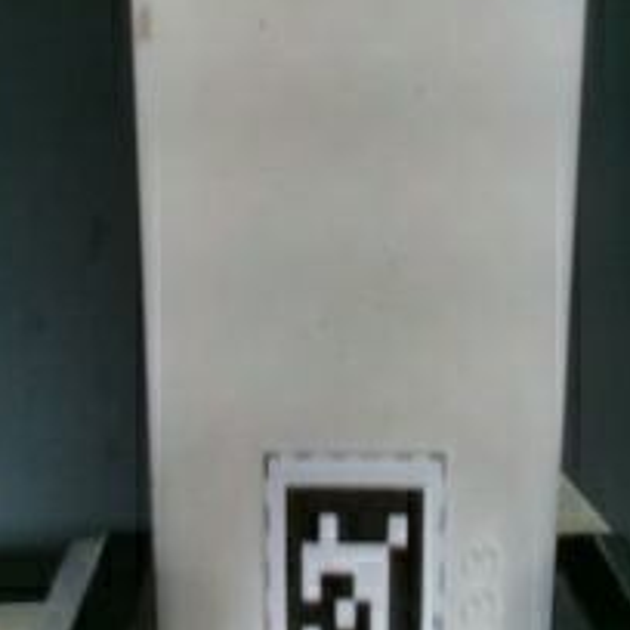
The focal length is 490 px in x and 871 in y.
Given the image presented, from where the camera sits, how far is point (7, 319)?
9.86 inches

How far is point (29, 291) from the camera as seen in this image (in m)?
0.25

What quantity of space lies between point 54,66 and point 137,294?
0.242 feet

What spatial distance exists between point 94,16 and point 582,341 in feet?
0.90

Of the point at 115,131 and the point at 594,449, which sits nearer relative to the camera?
the point at 115,131

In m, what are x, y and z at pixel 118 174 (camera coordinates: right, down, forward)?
(-0.099, -0.040, 0.247)

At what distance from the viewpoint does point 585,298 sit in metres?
0.27

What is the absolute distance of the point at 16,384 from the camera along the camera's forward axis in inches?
10.00

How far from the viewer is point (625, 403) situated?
0.913 feet

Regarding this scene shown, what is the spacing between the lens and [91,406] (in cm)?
25.8

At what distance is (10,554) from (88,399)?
0.07 meters

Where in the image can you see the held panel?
[350, 248]

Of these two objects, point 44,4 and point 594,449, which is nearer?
point 44,4

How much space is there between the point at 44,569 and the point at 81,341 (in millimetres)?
75

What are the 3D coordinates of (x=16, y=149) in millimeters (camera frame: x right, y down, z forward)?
(-148, -46, 243)

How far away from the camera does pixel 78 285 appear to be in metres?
0.25

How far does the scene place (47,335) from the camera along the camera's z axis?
25.3cm

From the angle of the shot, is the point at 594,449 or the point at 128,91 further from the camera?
the point at 594,449
